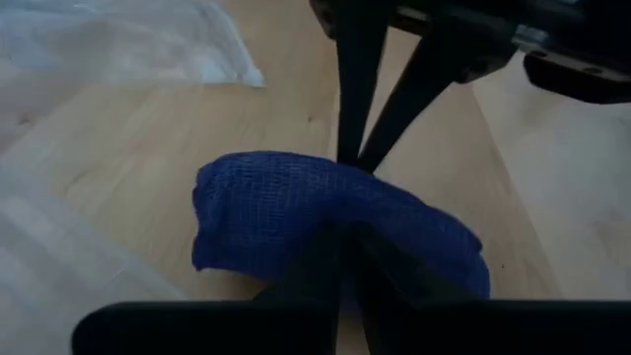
Operator: Say whether the arm needs to shift left or right to align with the fabric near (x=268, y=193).
A: right B: left
Robot: B
Operator: Wrist camera view: which way, up or down, to aim the gripper at the fabric?
A: up B: down
Robot: A
